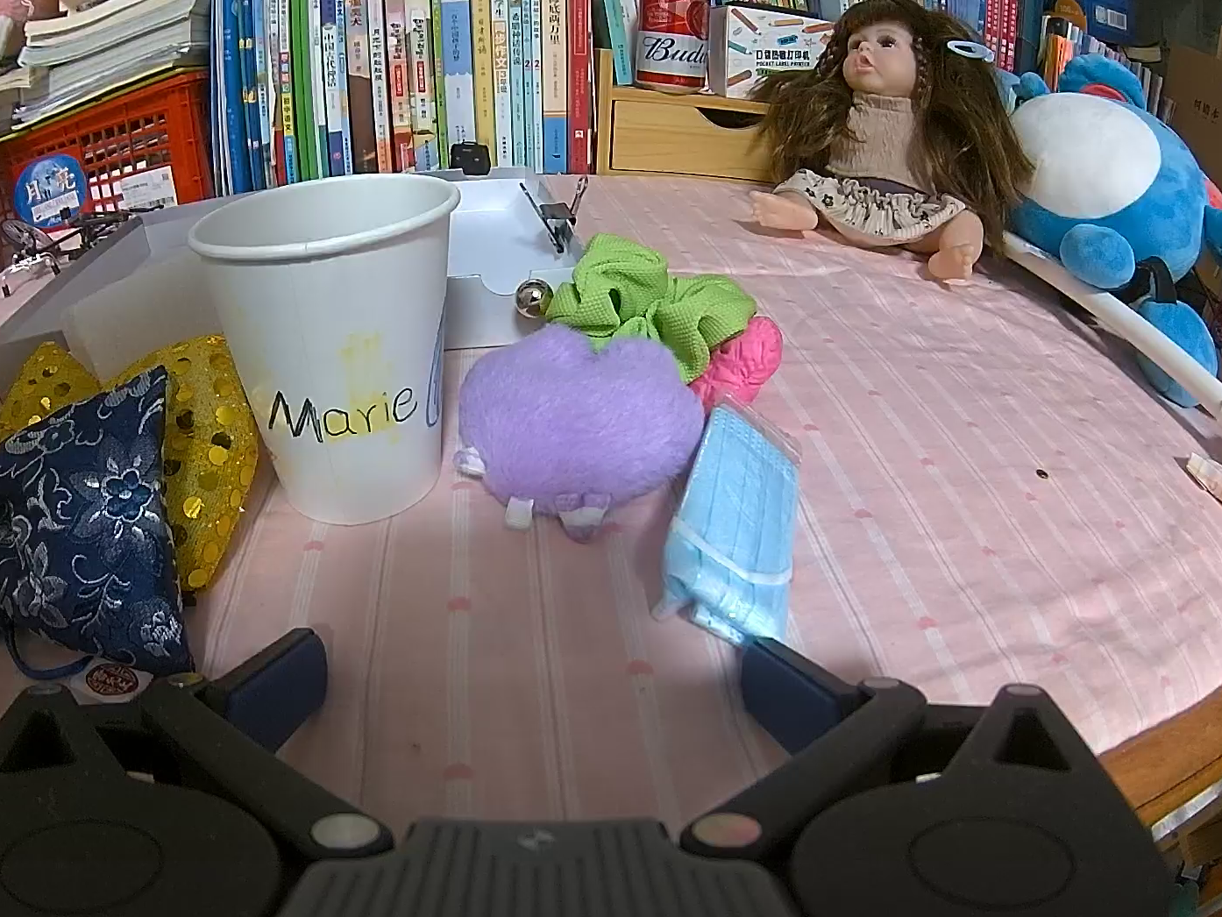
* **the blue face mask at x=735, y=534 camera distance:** 6 in
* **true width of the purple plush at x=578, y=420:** 3 in
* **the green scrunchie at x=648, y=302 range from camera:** 9 in
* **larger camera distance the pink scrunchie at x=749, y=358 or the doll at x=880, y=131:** the doll
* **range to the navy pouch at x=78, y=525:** 5 in
